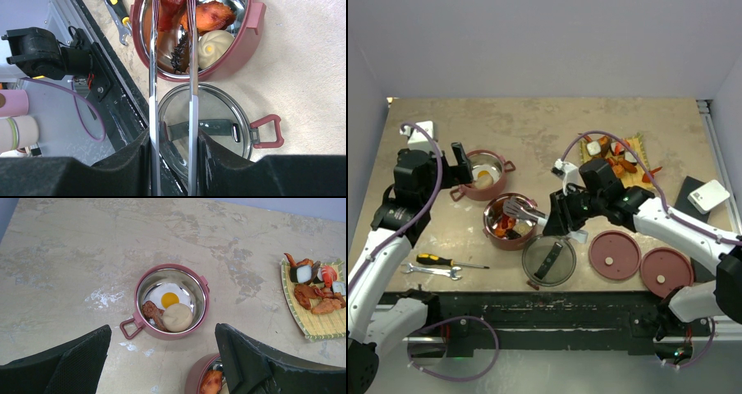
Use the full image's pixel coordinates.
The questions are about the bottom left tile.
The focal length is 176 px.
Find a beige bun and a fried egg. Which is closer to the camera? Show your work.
Beige bun: pixel (177, 317), depth ≈ 32.6 cm
Fried egg: pixel (169, 298), depth ≈ 38.2 cm
Depths: 32.6 < 38.2
Closer to the camera: beige bun
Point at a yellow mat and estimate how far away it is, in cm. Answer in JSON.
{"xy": [318, 317], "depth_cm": 45.3}
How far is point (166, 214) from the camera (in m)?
0.486
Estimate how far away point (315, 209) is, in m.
0.584
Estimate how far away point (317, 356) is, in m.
0.420
